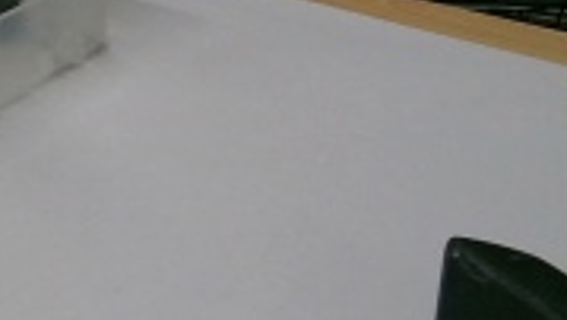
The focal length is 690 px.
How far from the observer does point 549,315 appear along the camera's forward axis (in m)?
0.083

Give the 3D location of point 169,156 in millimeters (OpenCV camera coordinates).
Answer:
(-56, -2, 333)

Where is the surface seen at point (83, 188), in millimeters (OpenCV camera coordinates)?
(-93, 13, 313)

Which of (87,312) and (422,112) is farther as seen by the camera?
(422,112)

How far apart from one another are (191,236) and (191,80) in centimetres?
13.0

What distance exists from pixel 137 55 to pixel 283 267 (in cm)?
20.1

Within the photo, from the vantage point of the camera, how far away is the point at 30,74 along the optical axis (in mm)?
379

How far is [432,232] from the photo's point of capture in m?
0.287

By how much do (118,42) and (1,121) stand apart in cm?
10.1

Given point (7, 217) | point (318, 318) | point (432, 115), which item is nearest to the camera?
point (318, 318)

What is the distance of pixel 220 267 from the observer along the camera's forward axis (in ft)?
0.891

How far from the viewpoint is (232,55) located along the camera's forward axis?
41.3 cm

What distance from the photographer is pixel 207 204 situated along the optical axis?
0.996 feet

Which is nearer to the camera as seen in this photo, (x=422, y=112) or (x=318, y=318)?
(x=318, y=318)

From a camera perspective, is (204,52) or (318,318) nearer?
(318,318)

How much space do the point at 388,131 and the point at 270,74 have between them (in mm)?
81

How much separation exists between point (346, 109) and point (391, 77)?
0.039 m

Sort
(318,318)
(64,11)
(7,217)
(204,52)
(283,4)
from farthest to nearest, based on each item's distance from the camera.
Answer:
1. (283,4)
2. (204,52)
3. (64,11)
4. (7,217)
5. (318,318)

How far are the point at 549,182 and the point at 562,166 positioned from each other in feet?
0.044

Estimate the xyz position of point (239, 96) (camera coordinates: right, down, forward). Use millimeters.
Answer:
(-25, -33, 375)

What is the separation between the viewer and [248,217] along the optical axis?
0.973 feet

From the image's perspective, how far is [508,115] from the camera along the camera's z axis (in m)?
0.353

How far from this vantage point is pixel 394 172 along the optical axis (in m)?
0.319
